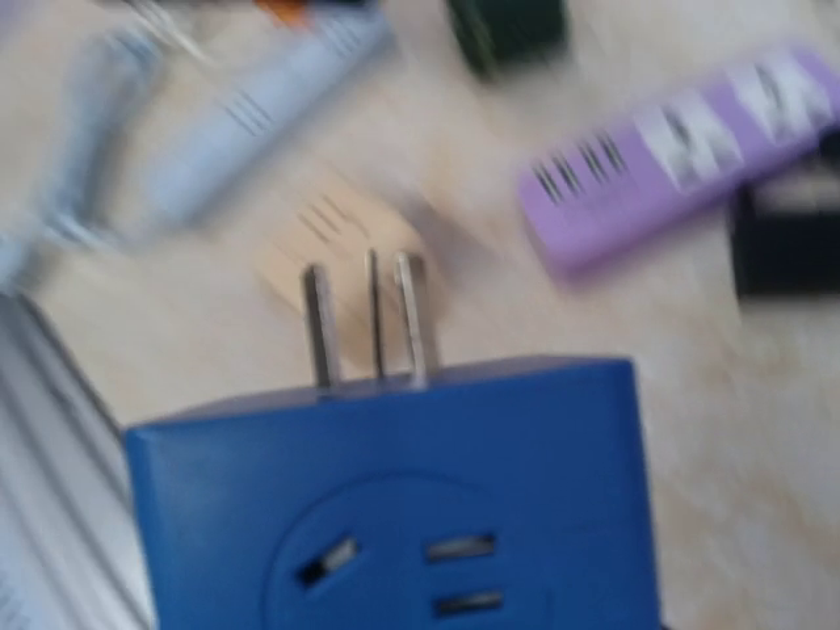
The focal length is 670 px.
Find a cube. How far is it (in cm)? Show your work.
Location: (394, 499)
Edge pixels: (125, 439), (642, 439)
Size in pixels = 642 - 125 = 517 px
True size ≈ 5.6 cm
Distance from the camera = focal length · true size / size in pixels = 670 · 5.6 / 517 = 7.3 cm
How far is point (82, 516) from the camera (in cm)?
32.0
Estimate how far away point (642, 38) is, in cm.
34.1
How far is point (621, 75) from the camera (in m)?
0.335
